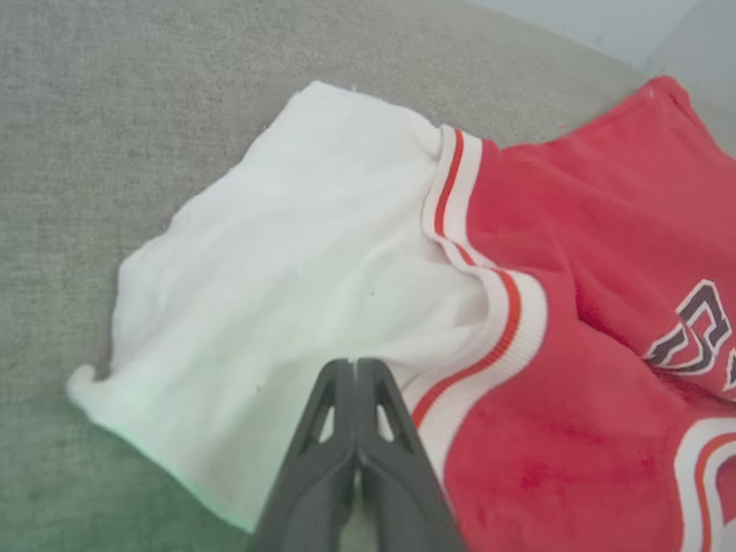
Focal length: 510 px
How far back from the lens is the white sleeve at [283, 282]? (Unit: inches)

Roughly 5.3 in.

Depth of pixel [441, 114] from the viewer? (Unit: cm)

Roughly 22.7 cm.

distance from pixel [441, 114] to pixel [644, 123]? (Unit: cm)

Roughly 15.4 cm.

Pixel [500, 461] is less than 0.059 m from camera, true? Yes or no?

No.

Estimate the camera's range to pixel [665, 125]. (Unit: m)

Roughly 0.317 m.

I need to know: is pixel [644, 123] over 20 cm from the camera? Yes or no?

Yes.

